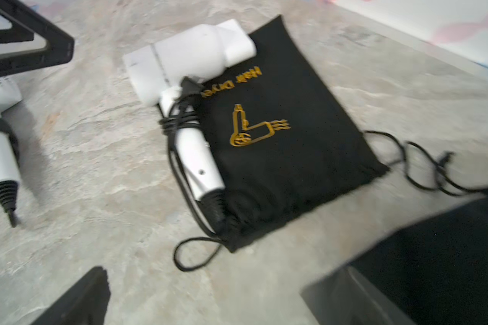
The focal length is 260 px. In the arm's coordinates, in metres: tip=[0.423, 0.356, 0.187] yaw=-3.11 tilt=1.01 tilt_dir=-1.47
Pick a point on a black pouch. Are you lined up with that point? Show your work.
Black pouch: pixel (291, 151)
Going straight down, the gripper lands at: (245, 292)
Error right in the picture ≈ 0.055 m
Error up in the picture ≈ 0.127 m
Picture right, in the arm's axes = (cos(yaw), sin(yaw)) = (cos(-3.11), sin(-3.11)) = (-1.000, -0.032)
Picture up, in the arm's axes = (-sin(yaw), cos(yaw)) = (0.032, -1.000)
Move = error right × picture right + error up × picture up = 0.055 × (-1.000, -0.032) + 0.127 × (0.032, -1.000) = (-0.051, -0.129) m
Goal = tip + move = (0.423, 0.356) + (-0.051, -0.129) = (0.372, 0.227) m
Distance to move = √((-0.051)² + (-0.129)²) = 0.139 m
Lined up (within 0.02 m)? 0.139 ≥ 0.02, so no
